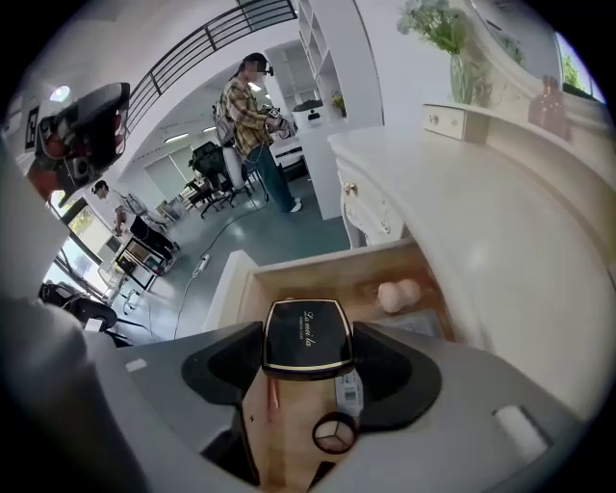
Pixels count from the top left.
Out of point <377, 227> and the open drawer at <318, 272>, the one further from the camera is point <377, 227>.
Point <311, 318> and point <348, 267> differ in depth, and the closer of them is point <311, 318>.
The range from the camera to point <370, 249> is 19 centimetres.
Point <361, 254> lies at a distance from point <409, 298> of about 10 centimetres.
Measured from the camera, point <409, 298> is 18 centimetres away.
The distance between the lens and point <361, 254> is 19 centimetres.
